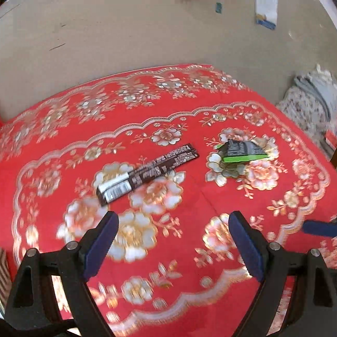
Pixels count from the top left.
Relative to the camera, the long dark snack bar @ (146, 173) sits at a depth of 19.3 cm.
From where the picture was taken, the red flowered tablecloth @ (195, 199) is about 18.5 cm away.
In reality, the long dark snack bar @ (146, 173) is 2.2 cm wide.
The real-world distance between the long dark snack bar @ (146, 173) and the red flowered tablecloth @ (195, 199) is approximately 6.8 cm.
